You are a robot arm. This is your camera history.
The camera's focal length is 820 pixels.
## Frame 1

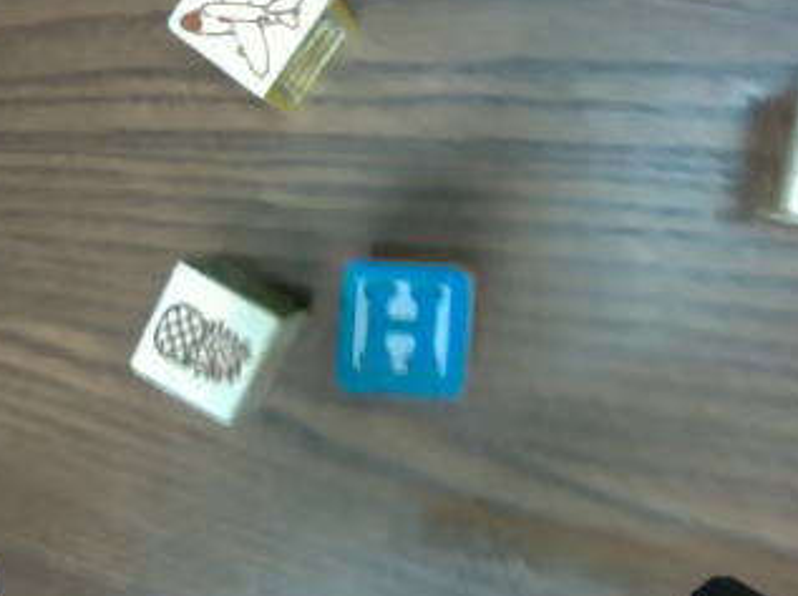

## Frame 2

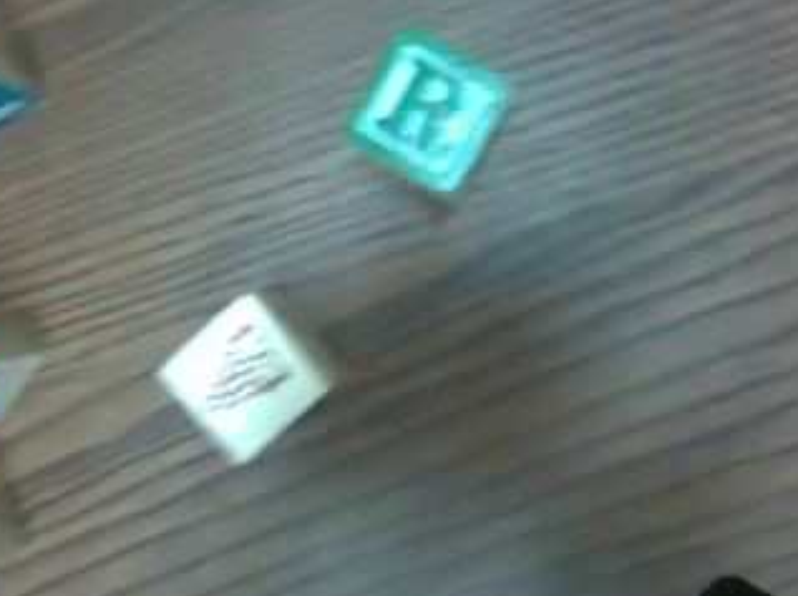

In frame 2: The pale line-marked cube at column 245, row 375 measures 0.034 metres across.
